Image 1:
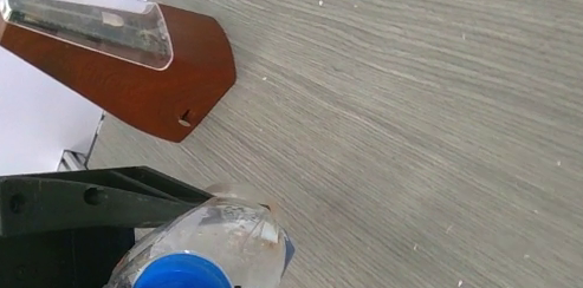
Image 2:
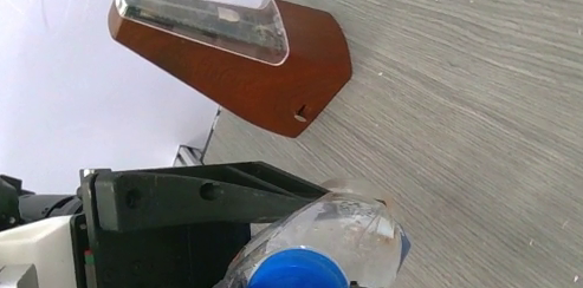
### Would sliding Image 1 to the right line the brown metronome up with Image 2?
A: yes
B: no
A

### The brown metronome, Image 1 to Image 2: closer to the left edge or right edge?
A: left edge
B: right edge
B

